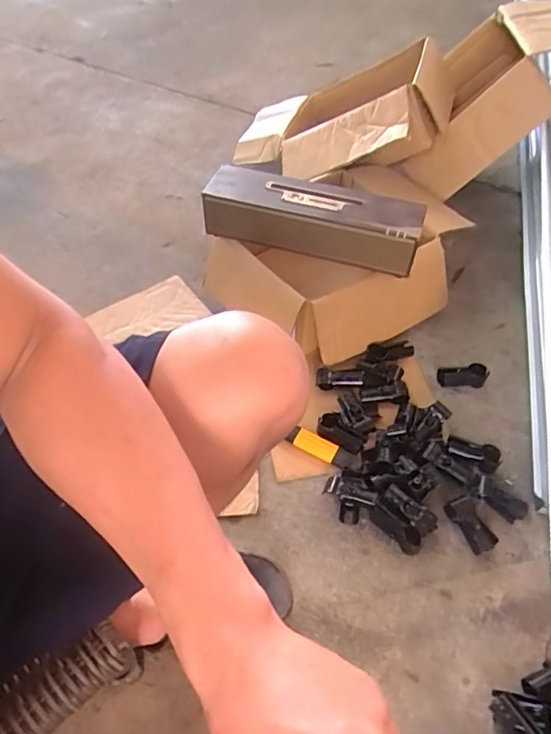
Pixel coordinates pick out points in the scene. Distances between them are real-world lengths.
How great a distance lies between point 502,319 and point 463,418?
0.896 ft

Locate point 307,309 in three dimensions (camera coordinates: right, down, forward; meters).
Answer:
(0.054, -0.097, 0.869)

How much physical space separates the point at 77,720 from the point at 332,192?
860 mm

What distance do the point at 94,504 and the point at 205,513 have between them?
6.9 centimetres

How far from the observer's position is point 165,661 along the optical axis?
0.646m

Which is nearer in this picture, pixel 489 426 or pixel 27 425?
pixel 27 425

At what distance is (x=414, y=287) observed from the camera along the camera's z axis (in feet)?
3.117

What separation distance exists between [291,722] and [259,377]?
0.220 meters

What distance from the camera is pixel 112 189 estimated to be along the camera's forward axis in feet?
4.514

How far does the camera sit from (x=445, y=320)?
3.551ft

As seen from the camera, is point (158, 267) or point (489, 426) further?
point (158, 267)

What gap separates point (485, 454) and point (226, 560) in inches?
24.06

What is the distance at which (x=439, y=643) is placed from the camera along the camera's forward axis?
26.09 inches

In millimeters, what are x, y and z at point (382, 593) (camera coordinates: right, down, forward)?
(146, 308, 697)

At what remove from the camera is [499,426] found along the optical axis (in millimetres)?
880

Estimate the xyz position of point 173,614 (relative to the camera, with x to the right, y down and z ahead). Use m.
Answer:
(-0.058, 0.141, 0.292)

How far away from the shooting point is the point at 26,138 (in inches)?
63.94

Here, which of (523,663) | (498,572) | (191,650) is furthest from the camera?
(498,572)

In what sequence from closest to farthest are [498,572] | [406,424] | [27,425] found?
[27,425] → [498,572] → [406,424]

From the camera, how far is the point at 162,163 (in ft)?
4.708

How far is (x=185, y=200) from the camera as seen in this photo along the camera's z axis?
130.3 cm

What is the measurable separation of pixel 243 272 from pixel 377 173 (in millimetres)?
472

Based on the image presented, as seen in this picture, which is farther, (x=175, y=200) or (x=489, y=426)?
(x=175, y=200)
